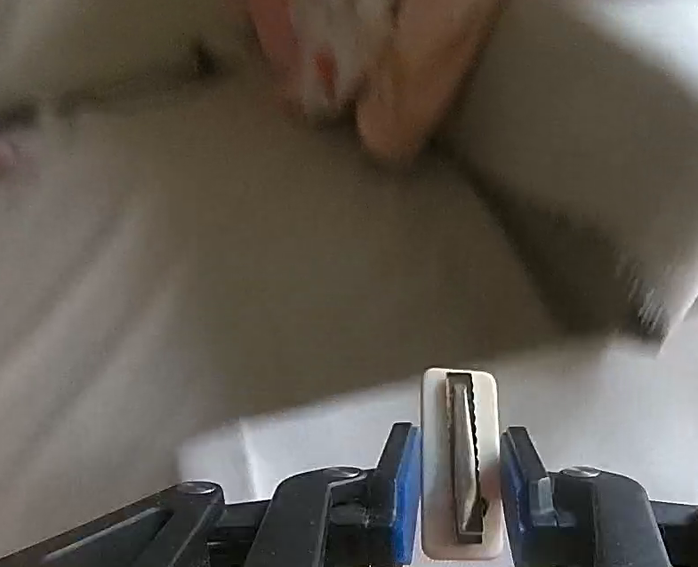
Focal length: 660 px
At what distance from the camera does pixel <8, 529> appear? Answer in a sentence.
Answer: Seen from the camera, pixel <8, 529> lies at a depth of 13.4in.
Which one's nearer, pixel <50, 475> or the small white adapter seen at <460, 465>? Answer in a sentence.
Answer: Of pixel <50, 475> and the small white adapter seen at <460, 465>, the lower depth value goes to the small white adapter seen at <460, 465>.
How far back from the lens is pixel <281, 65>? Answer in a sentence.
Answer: The distance between the camera and pixel <281, 65> comes out to 27.1in.
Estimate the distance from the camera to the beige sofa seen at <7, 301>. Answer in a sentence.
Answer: From the lens, the beige sofa seen at <7, 301> is about 18.3in away.
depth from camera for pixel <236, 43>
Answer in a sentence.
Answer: Pixel <236, 43> lies at roughly 29.2in from the camera.
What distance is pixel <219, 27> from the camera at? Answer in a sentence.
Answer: The estimated depth of pixel <219, 27> from the camera is 28.7in.
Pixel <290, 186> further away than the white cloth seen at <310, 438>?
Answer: Yes.
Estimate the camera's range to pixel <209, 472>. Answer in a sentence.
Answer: The camera depth at pixel <209, 472> is 11.2in.
